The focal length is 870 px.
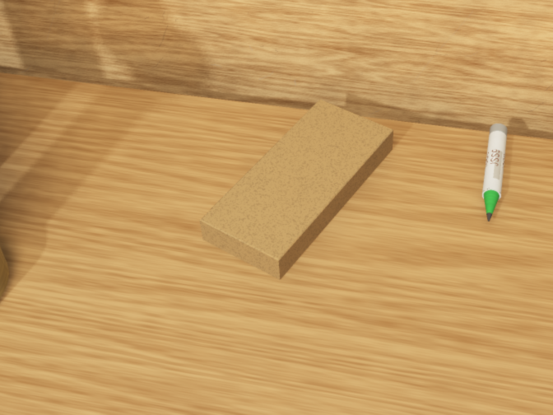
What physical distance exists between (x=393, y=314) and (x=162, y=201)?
212 millimetres

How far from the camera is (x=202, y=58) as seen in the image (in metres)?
0.809

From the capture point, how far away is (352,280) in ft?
2.113

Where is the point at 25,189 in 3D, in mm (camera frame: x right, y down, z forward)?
(-206, -15, 725)

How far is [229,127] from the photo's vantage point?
76.5 centimetres

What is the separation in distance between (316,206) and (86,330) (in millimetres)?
191

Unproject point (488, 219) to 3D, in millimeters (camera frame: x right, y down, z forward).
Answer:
(163, 9, 667)

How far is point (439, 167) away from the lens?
71.9cm

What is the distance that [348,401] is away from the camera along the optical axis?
0.576 meters

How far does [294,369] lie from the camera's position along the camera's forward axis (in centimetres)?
59.5

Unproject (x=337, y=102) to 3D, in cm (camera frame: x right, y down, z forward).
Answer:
(5.7, -9.7, 80.9)

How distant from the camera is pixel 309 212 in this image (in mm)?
660

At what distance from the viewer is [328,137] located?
71.5cm

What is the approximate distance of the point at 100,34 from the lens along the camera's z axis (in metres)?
0.817
